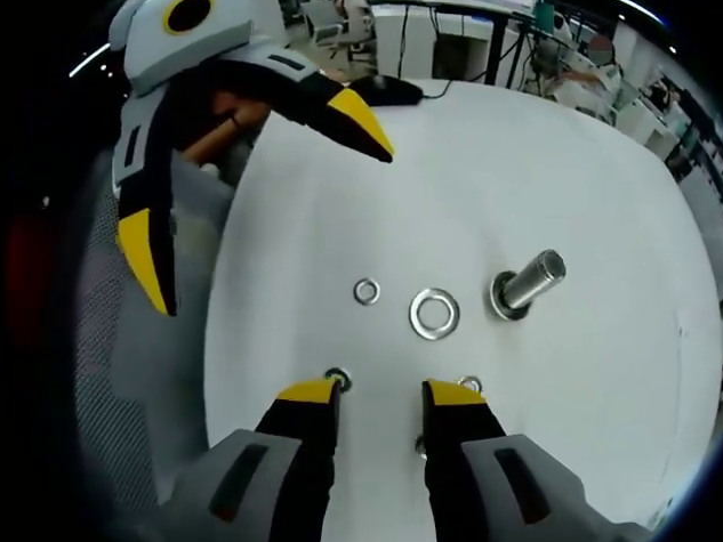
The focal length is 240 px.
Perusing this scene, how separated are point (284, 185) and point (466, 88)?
337mm

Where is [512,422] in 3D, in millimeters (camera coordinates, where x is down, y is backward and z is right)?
(106, -119, 104)

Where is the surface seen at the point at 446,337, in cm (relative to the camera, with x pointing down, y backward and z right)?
(4.5, -15.2, 5.7)

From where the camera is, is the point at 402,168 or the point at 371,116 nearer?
the point at 371,116

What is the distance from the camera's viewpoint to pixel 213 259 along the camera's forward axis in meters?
0.219

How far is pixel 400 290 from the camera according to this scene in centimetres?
16.9

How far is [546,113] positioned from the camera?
260 millimetres

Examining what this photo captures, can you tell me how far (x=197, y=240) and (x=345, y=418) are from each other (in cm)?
22.1

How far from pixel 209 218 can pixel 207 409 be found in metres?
0.190

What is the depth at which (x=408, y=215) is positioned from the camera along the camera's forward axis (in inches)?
7.62

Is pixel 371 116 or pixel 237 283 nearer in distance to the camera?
pixel 371 116

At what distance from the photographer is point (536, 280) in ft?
0.340

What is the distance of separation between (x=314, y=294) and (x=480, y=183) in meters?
0.181

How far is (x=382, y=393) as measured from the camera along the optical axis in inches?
5.59

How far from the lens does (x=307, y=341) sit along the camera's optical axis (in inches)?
6.36

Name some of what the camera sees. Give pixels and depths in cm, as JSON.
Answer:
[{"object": "bolt", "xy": [528, 284], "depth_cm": 11.2}, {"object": "small washer", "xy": [364, 292], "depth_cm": 17.1}]

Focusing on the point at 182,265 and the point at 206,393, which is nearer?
the point at 206,393

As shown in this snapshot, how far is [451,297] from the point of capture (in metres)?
0.161
